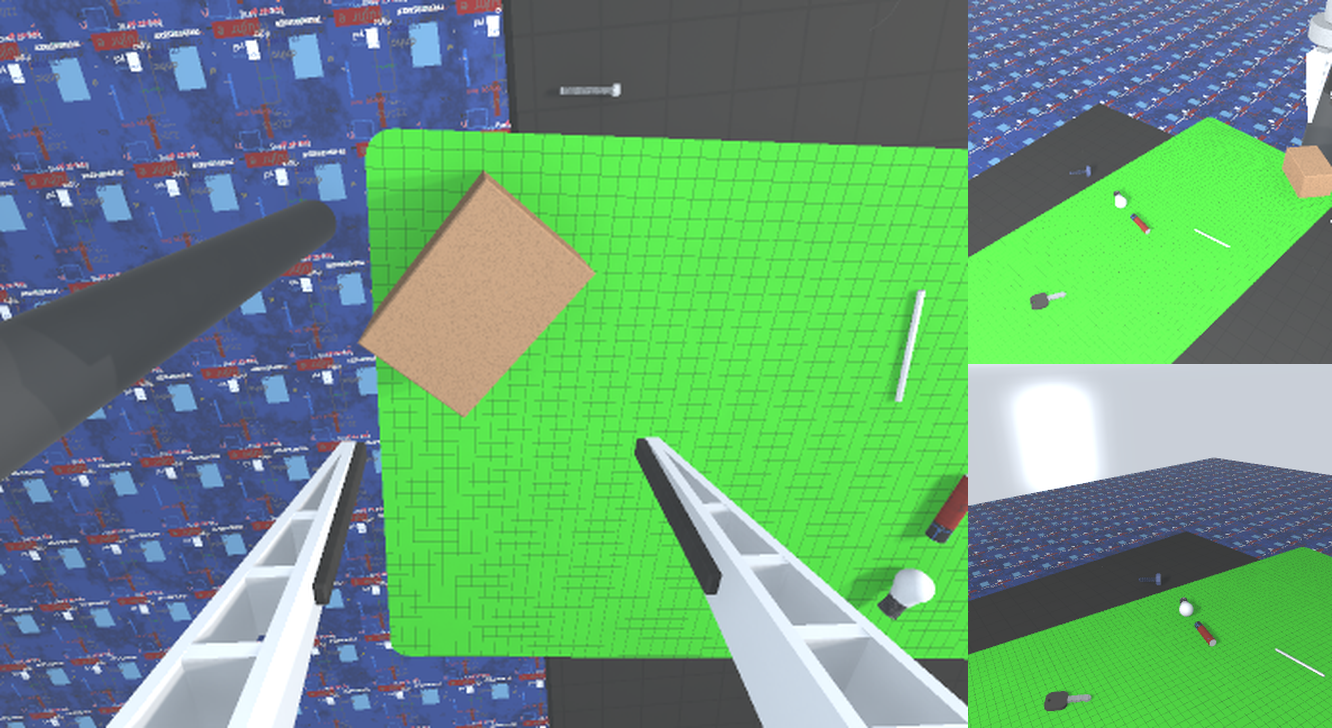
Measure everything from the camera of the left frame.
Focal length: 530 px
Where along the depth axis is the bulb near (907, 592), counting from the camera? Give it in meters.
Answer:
around 0.326 m
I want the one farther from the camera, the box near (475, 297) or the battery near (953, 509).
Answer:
the battery
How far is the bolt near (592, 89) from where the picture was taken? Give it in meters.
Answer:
around 0.225 m
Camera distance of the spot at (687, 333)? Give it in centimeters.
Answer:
around 27.3 cm
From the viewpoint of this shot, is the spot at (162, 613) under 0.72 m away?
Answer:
no
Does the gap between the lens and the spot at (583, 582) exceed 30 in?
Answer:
no
